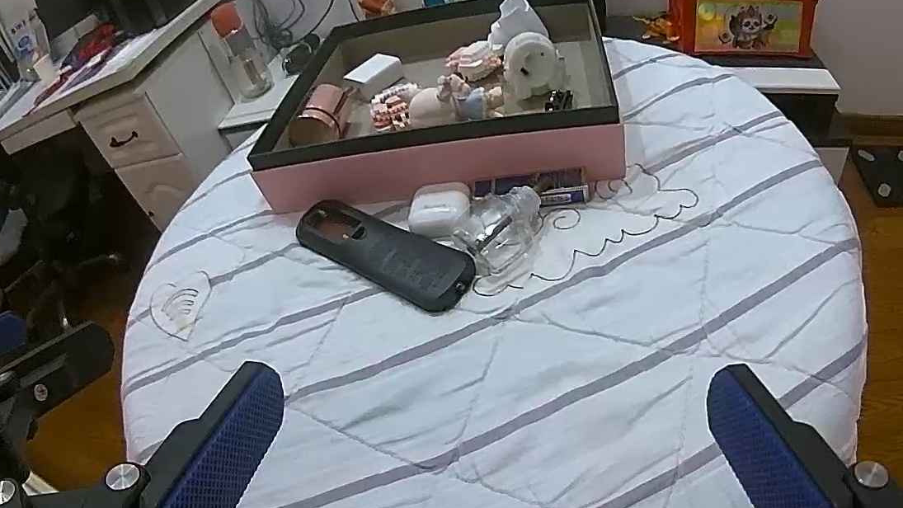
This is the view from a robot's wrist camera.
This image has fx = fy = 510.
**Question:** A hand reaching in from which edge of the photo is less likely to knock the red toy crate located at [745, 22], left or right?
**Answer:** left

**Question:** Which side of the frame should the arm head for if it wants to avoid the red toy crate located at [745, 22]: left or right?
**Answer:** left

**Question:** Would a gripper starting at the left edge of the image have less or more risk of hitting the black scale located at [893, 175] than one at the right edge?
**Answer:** less

